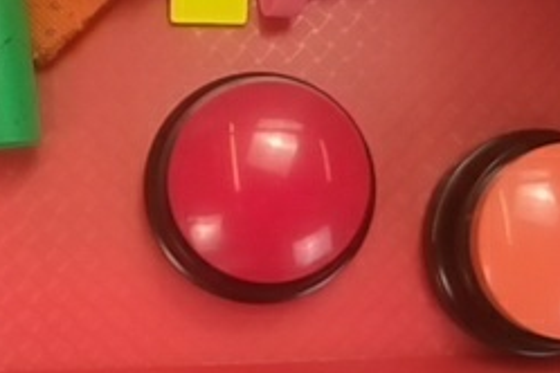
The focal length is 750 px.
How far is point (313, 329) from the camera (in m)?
0.286
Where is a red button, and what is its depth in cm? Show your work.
Position in the image: (262, 185)
Edge pixels: (178, 106), (339, 267)
Size in the image = √((339 − 178)² + (267 − 106)²) = 228 px
Actual size ≈ 8.1 cm
Depth = focal length × actual size / size in the image = 750 × 8.1 / 228 = 26.6 cm
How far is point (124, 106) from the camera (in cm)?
28.8
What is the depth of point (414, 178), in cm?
29.0
